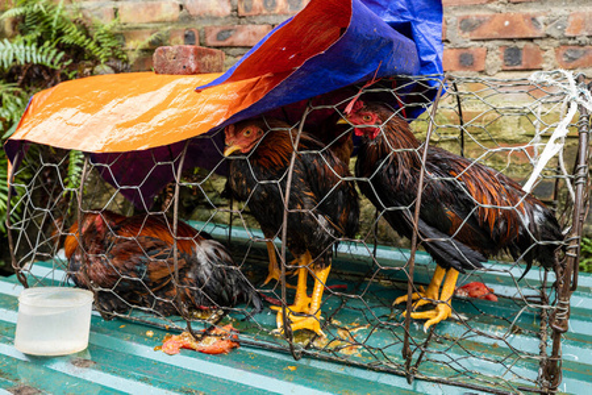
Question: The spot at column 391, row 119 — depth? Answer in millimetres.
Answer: 1111

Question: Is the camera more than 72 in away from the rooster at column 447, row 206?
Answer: No.

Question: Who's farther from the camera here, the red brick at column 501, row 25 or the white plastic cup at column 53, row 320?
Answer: red brick

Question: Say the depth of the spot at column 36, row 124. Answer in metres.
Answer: 1.16

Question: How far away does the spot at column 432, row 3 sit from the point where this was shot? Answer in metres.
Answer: 1.12

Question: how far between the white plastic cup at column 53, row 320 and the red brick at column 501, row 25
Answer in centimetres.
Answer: 114

